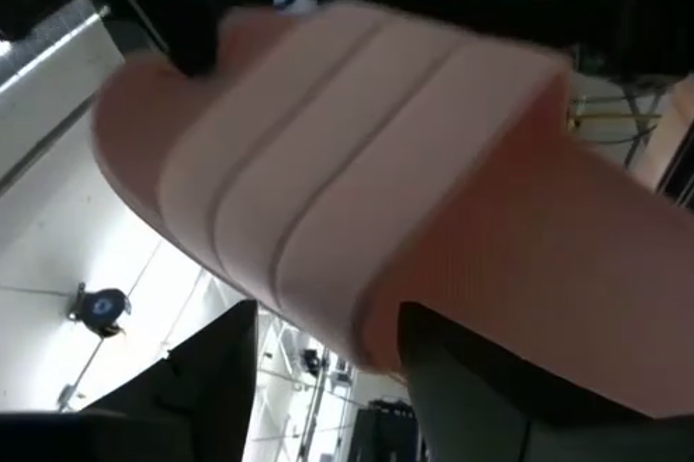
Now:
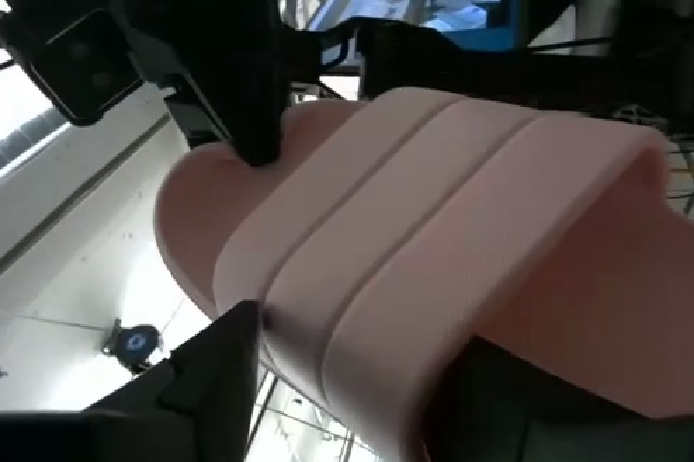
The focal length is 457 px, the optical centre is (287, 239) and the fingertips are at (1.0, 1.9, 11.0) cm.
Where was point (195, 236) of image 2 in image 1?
[138, 153]
